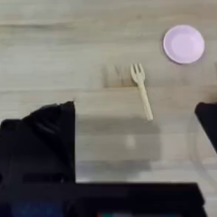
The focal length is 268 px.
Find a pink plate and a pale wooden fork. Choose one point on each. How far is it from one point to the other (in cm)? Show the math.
Pink plate: pixel (184, 43), depth ≈ 52.7 cm
Pale wooden fork: pixel (141, 90), depth ≈ 51.3 cm
Difference across the image ≈ 12.6 cm
Depth difference = 52.7 − 51.3 = 1.4 cm
Distance = √(difference across the image² + depth difference²) = √(12.6² + 1.4²) = 12.7 cm
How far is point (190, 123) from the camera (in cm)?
50.3
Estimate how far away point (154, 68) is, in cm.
52.3
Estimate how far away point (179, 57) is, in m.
0.519
